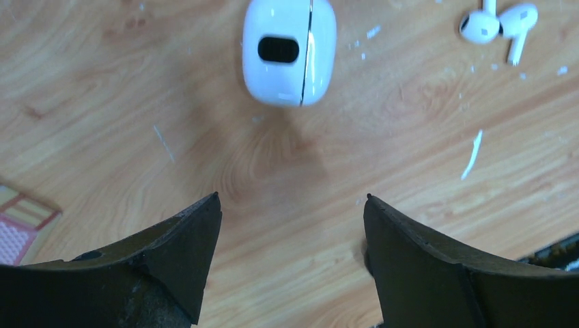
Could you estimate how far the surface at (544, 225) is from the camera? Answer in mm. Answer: 227 millimetres
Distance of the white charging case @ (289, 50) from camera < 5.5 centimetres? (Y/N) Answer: N
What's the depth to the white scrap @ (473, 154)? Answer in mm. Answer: 196 millimetres
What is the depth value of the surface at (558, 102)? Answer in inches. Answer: 7 inches
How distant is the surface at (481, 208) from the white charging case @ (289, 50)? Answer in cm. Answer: 18 centimetres
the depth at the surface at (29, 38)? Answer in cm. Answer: 14 centimetres
